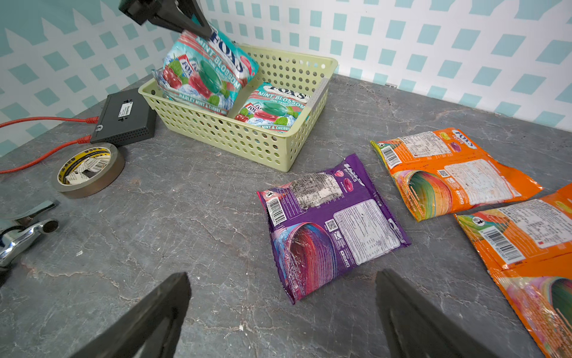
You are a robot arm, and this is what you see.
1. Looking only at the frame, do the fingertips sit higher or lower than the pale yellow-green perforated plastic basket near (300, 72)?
The fingertips are lower in the frame.
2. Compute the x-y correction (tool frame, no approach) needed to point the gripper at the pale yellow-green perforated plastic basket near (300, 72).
That's 1.4 inches to the right and 3.0 inches up.
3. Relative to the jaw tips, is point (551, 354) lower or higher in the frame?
Point (551, 354) is lower in the frame.
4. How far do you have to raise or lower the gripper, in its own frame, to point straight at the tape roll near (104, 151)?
The up/down move of the end effector in its own frame that lines it up with the tape roll near (104, 151) is 1.5 inches down.
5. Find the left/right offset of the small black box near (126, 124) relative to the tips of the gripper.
It comes to 12.0 inches to the left.
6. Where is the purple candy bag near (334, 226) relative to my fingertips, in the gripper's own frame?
Measured from the fingertips in the tool frame, the purple candy bag near (334, 226) lies 2.4 inches to the right, 2.8 inches down and 4.9 inches forward.
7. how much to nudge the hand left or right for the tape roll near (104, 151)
Just about 12.6 inches to the left.
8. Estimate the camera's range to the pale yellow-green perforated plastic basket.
16.4 inches from the camera.
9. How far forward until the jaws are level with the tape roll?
Estimated 10.7 inches.
